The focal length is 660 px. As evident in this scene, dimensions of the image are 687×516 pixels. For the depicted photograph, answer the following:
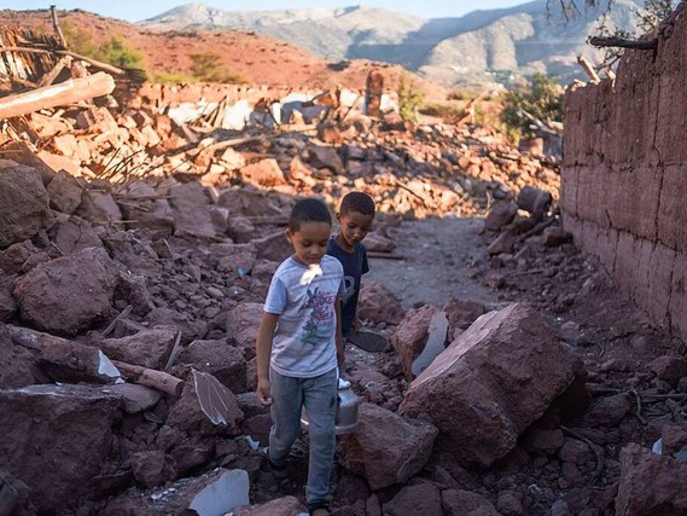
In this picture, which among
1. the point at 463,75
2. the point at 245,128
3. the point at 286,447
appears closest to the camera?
the point at 286,447

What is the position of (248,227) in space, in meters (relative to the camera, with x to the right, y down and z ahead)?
(-1.25, -0.40, 8.60)

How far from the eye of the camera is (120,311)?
442 centimetres

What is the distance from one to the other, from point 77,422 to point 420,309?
2.38 meters

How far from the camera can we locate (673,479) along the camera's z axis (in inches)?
92.2

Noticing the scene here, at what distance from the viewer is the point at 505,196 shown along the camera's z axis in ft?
48.2

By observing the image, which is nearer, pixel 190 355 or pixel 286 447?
pixel 286 447

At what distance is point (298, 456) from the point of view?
298 centimetres

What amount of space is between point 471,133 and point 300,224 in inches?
714

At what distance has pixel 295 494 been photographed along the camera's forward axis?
2.87 metres

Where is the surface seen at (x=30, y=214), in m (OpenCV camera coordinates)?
(-2.36, -0.33, 4.94)

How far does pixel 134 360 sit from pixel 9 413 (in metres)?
0.93

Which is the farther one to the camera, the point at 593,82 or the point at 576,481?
the point at 593,82

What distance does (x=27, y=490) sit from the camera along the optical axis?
240 centimetres

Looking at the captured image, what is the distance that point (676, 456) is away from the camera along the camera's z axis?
2677 mm

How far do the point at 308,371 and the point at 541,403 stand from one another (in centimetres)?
125

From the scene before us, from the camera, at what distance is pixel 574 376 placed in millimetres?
3368

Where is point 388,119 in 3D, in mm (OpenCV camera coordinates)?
(1313, -4083, 19267)

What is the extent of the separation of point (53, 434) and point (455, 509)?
65.6 inches

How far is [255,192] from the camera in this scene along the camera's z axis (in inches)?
436

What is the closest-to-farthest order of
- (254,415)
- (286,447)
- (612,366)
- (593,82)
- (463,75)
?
1. (286,447)
2. (254,415)
3. (612,366)
4. (593,82)
5. (463,75)

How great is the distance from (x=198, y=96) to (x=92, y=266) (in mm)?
16352

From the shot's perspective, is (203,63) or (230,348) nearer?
(230,348)
